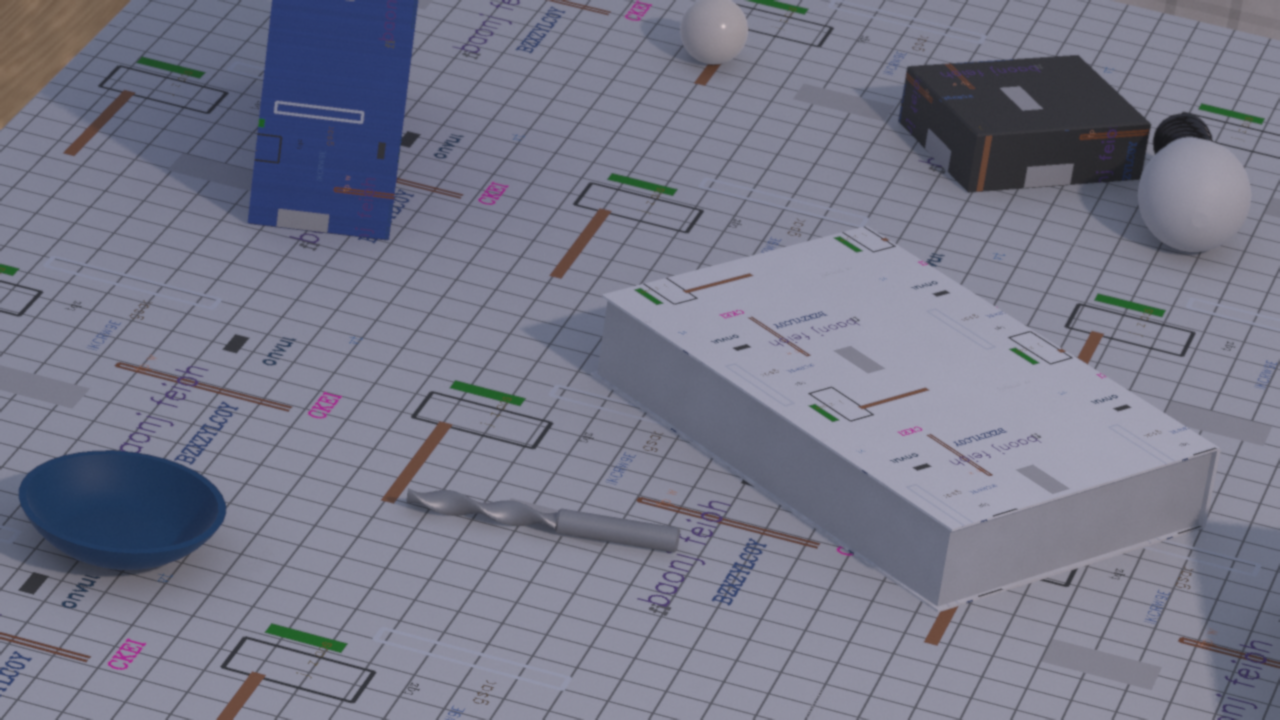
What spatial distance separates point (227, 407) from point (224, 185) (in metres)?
0.192

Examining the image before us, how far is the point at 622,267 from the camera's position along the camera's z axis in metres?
2.421

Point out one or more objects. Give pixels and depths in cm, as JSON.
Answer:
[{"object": "bulb", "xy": [1192, 187], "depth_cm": 247.4}]

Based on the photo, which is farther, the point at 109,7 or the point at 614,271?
the point at 109,7

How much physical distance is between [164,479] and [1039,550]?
329 mm

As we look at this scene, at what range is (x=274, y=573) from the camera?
216.3cm

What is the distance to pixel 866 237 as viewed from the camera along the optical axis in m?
2.393

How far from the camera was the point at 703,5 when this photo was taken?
2.596 meters

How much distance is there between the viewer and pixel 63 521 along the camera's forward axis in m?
2.168

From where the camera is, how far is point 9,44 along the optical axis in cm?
464.8

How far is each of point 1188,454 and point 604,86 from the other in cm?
41.5

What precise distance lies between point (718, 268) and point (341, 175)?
0.539ft

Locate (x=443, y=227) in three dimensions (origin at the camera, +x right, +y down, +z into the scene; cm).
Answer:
(-8.1, -5.4, 243.2)

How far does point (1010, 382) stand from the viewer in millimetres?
2296

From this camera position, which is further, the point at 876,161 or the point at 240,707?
the point at 876,161

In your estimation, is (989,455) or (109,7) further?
(109,7)

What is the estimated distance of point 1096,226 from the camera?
2514mm

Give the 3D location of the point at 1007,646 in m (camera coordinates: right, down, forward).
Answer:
(0.135, 0.106, 2.185)
